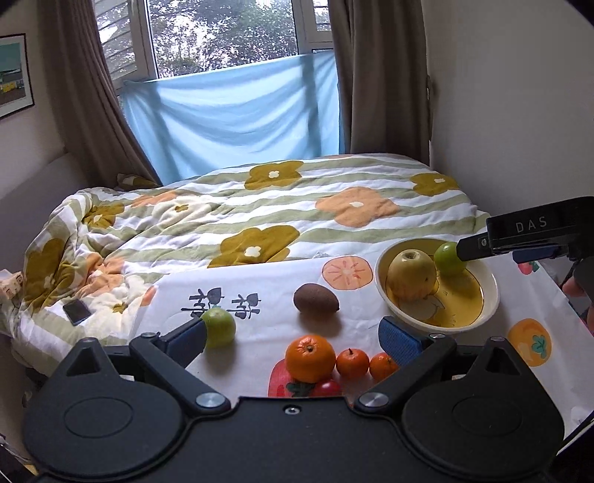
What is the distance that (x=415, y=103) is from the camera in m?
1.267

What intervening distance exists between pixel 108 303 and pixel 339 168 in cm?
107.5

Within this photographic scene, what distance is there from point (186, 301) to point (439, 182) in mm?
1051

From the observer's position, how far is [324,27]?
1.162 m

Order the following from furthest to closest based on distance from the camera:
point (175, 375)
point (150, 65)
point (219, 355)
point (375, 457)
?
point (150, 65) > point (219, 355) > point (175, 375) > point (375, 457)

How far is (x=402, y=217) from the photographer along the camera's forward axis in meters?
0.884

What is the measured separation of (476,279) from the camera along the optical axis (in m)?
0.376

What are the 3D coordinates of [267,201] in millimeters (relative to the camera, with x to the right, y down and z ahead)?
(-98, -221, 1067)

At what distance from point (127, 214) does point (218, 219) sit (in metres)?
0.472

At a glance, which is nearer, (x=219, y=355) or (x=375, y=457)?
(x=375, y=457)

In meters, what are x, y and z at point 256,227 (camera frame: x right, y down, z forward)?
(-0.121, -0.103, 0.929)

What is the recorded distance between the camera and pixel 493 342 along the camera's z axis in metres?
0.081

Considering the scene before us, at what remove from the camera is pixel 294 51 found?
1272mm

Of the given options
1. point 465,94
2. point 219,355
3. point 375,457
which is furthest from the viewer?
point 465,94

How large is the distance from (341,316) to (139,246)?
0.887 m

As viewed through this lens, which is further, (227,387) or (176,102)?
(176,102)

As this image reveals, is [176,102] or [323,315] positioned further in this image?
[176,102]

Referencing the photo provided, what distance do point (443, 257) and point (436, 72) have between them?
4.243 feet

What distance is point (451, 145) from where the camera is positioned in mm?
1162

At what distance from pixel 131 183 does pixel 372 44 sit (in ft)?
5.276

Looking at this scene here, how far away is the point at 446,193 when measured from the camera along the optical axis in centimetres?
93.5

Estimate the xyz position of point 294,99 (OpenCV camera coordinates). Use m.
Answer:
(0.012, -0.919, 1.427)

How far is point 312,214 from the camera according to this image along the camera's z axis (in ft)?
3.088
